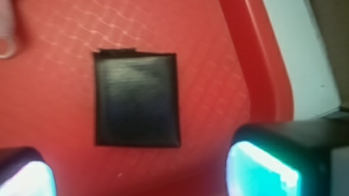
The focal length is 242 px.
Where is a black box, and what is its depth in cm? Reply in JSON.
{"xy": [137, 98], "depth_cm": 11.5}
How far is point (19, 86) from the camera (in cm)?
13.6
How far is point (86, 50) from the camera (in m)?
0.14
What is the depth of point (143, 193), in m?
0.14
